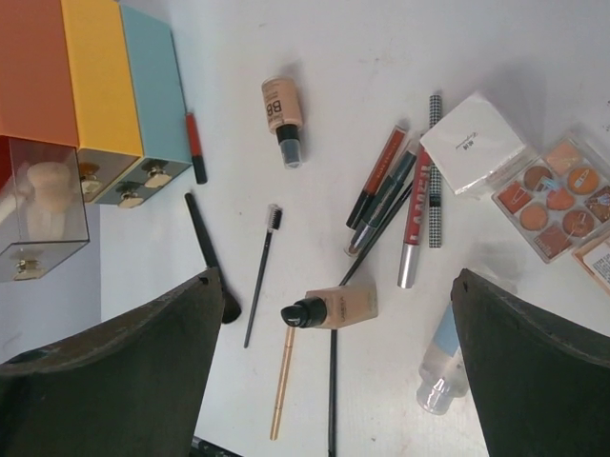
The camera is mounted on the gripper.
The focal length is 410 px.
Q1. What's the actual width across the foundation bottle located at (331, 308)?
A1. The width of the foundation bottle located at (331, 308) is 1.3in.

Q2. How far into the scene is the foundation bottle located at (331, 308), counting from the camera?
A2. From the lens, the foundation bottle located at (331, 308) is about 13.0in away.

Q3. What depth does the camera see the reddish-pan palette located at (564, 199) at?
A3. The camera's distance to the reddish-pan palette located at (564, 199) comes out to 11.2in.

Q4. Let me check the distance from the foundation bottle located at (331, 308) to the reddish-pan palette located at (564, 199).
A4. The 3D distance between the foundation bottle located at (331, 308) and the reddish-pan palette located at (564, 199) comes to 7.5in.

